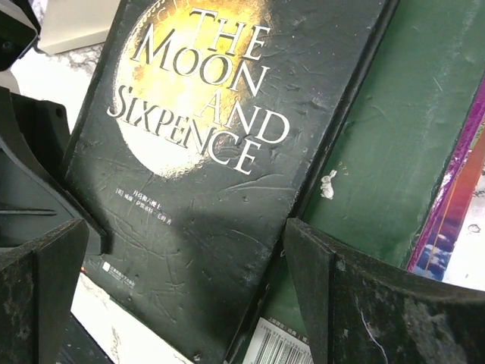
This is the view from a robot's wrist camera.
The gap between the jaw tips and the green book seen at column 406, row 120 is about 4.2 inches.
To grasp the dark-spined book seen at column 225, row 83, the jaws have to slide right.
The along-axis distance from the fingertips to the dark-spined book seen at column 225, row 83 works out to 2.3 inches.
